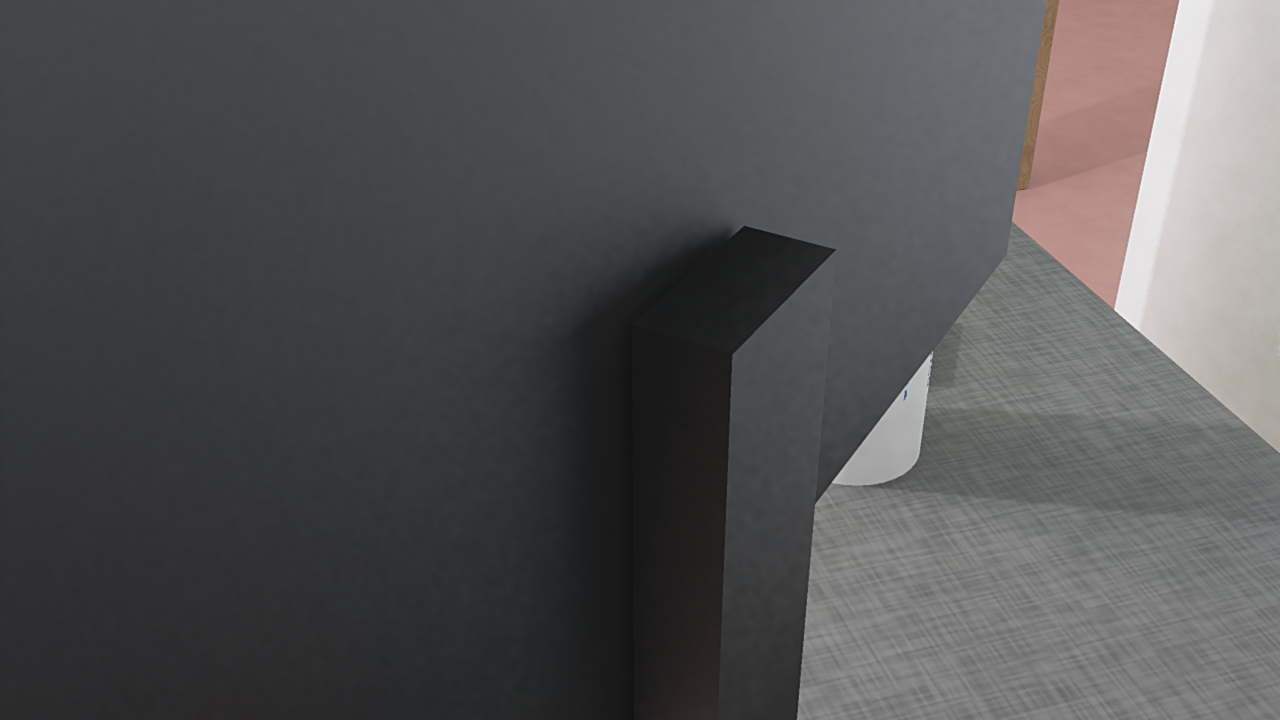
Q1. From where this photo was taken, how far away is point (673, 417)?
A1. 31.5 cm

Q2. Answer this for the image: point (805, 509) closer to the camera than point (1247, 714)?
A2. yes

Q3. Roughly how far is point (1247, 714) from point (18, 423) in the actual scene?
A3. 54.6 cm

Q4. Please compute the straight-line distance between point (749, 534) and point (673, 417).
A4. 4.3 cm

